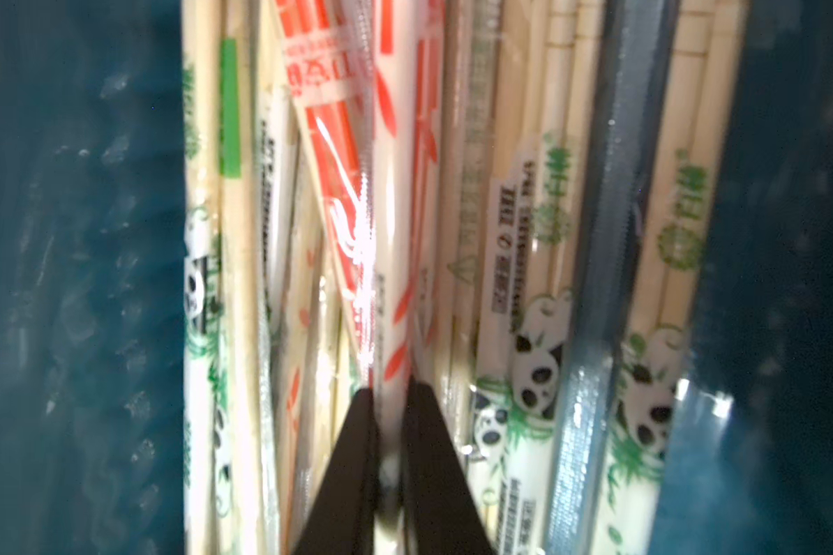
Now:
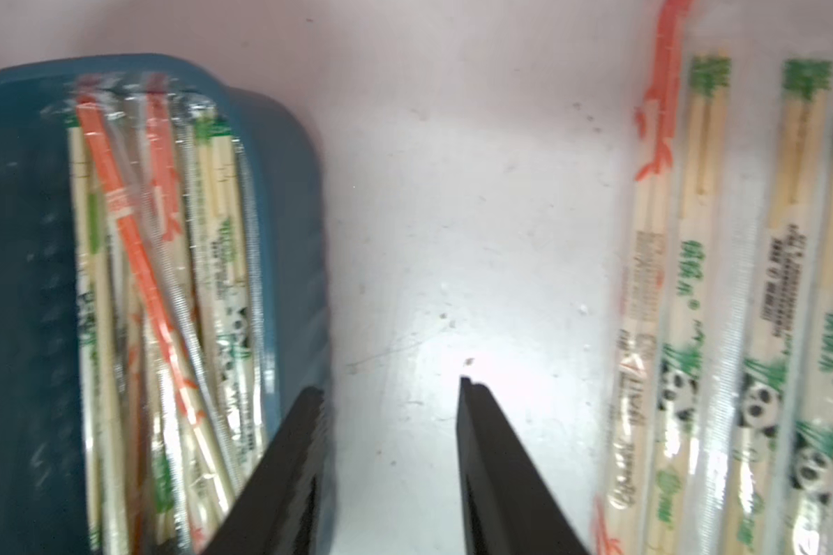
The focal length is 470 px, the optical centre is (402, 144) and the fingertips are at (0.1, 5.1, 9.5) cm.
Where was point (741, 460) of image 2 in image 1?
out of view
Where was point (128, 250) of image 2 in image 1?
[316, 180]
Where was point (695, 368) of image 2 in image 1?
out of view
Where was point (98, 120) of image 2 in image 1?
out of view
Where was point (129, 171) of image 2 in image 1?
out of view
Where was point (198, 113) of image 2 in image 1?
out of view
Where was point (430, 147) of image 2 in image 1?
out of view
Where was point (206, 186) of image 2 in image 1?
[514, 56]
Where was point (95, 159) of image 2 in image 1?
out of view
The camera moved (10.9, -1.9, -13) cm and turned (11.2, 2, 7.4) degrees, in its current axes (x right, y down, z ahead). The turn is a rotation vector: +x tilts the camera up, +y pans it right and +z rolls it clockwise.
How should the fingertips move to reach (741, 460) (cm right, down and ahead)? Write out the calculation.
Same point in image 1: out of view, so can't triangulate
Depth ≈ 16.8 cm
Right of the camera ≈ 12.2 cm
Down from the camera ≈ 10.6 cm
From the fingertips = (right, down, depth) - fingertips = (12.2, 10.6, 16.8) - (0.1, 5.1, 9.5) = (12.1, 5.5, 7.3) cm
If I closed now, would that point be between the fingertips? no
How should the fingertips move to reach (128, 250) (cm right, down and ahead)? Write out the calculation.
Same point in image 1: (316, 180)
Lens distortion: small
Without the rotation = (316, 180) rotated by (-11.2, -2, -7.4) degrees = (307, 288)
Disparity in x = 307 - 128 = 179 px
Pixels from centre = 307 - 402 = -95 px
Depth = (focal length · move right - pixels from centre · move ahead) / disparity = (470 · 10.9 - (-95) · (-13)) / 179 = (5123 - 1235) / 179 = 3888 / 179 = 21.7 cm
Right of the camera ≈ -12.6 cm
Down from the camera ≈ 4.6 cm
From the fingertips = (right, down, depth) - fingertips = (-12.6, 4.6, 21.7) - (0.1, 5.1, 9.5) = (-12.7, -0.5, 12.2) cm
If I closed now, would that point be between the fingertips? no
